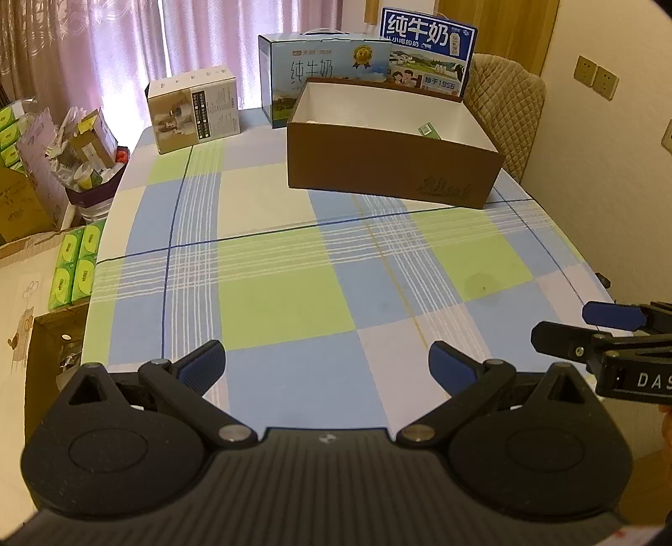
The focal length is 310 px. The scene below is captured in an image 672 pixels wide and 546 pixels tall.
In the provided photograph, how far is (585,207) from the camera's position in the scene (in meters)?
0.794

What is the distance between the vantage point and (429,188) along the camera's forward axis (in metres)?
0.488

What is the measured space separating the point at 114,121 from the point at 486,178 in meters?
1.718

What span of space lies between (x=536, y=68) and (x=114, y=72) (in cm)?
183.9

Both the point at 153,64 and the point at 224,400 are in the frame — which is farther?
the point at 153,64

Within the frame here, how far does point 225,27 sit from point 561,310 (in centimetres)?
165.7

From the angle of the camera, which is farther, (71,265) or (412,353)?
(71,265)

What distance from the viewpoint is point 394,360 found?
12.92 inches

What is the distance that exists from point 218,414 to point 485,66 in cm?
102.9

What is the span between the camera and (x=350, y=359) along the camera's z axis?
12.91 inches

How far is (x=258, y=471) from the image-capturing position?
4.8cm

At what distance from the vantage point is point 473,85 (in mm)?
739

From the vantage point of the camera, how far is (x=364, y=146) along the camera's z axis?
1.439 feet

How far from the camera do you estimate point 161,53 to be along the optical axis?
1066 millimetres

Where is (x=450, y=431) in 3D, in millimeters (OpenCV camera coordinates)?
(28, 37, 60)

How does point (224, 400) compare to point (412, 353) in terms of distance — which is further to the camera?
point (412, 353)

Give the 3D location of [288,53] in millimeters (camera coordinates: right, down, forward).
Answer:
(-78, -428, 518)
